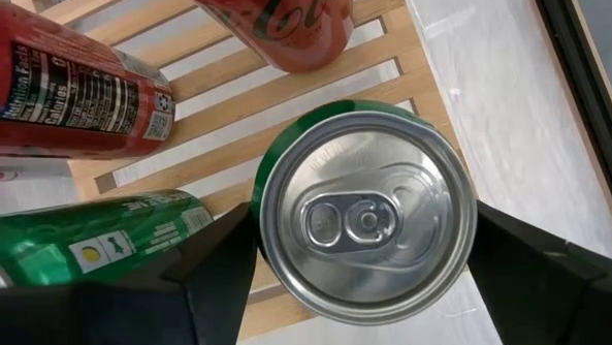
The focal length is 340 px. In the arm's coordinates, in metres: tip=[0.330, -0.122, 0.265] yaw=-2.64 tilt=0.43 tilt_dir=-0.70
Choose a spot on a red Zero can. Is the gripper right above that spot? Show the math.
Red Zero can: pixel (88, 105)
Where the gripper would land: (362, 224)
Offset right in the picture: about -0.121 m
Offset up in the picture: about 0.047 m
Picture right, in the arm's axes = (cos(yaw), sin(yaw)) = (cos(-2.64), sin(-2.64)) = (-0.877, -0.481)
Picture up, in the arm's axes = (-sin(yaw), cos(yaw)) = (0.481, -0.877)
Move = offset right * picture right + offset up * picture up = -0.121 * (-0.877, -0.481) + 0.047 * (0.481, -0.877) = (0.129, 0.017) m
Target = tip + move = (0.330, -0.122) + (0.129, 0.017) = (0.459, -0.105) m
Distance to move = sqrt(0.129^2 + 0.017^2) = 0.130 m
Lined up (within 0.02 m)? 0.130 >= 0.02, so no
